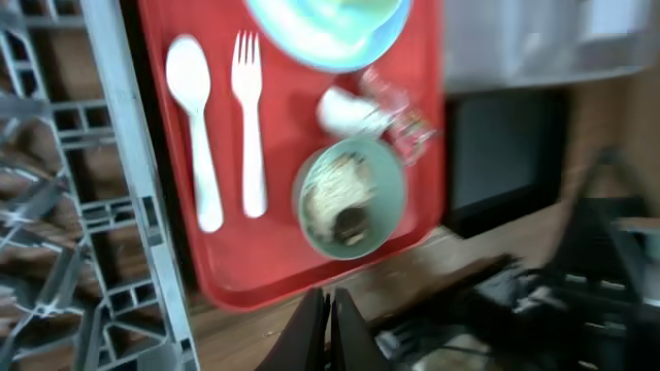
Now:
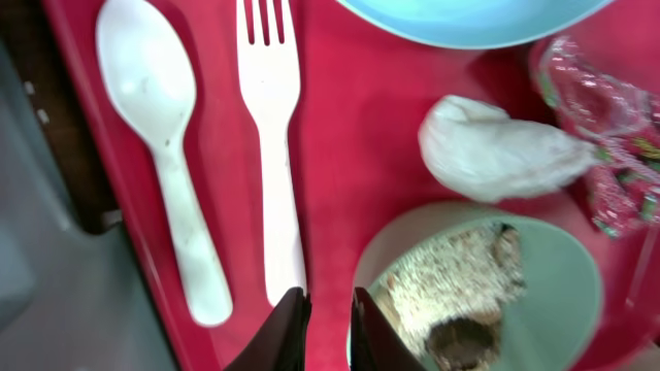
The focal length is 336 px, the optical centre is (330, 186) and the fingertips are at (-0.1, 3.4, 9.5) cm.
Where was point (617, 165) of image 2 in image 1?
[399, 128]
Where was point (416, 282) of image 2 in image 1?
[323, 192]
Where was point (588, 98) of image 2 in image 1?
[383, 96]
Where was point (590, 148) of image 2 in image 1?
[387, 117]
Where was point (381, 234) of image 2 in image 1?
[302, 167]
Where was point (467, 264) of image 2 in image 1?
[346, 179]
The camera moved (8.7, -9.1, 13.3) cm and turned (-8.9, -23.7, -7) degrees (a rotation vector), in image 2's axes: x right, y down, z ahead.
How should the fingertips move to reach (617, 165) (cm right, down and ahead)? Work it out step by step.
Same point in image 1: (399, 128)
Lens distortion: small
Corrected for the turn = (399, 128) rotated by (8.9, 23.7, 7) degrees = (588, 74)
Disparity in y = 74 - 165 = -91 px
Pixels from centre = 74 - 186 = -112 px
Depth = (focal length * move down - pixels from centre * move ahead) / disparity = (336 * (-9.1) - (-112) * 13.3) / (-91) = (-3057.6 - (-1489.6)) / (-91) = -1568 / (-91) = 17.2 cm
Right of the camera ~ 14.9 cm
Down from the camera ~ -1.1 cm
From the fingertips = (right, down, depth) - fingertips = (14.9, -1.1, 17.2) - (-0.1, 3.4, 9.5) = (15.0, -4.5, 7.7) cm
Is that point where the fingertips would close? no
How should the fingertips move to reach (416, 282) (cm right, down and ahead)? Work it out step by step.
Same point in image 1: (323, 192)
Lens distortion: small
Corrected for the turn = (323, 192) rotated by (8.9, 23.7, 7) degrees = (472, 145)
Disparity in y = 145 - 282 = -137 px
Pixels from centre = 145 - 186 = -41 px
Depth = (focal length * move down - pixels from centre * move ahead) / disparity = (336 * (-9.1) - (-41) * 13.3) / (-137) = (-3057.6 - (-545.3)) / (-137) = -2512.3 / (-137) = 18.3 cm
Right of the camera = (x - centre x) * depth / focal length = (416 - 330) * 18.3 / 336 = 4.7 cm
Down from the camera = (y - centre y) * depth / focal length = (282 - 186) * 18.3 / 336 = 5.2 cm
From the fingertips = (right, down, depth) - fingertips = (4.7, 5.2, 18.3) - (-0.1, 3.4, 9.5) = (4.8, 1.8, 8.8) cm
Is that point where the fingertips would close? no
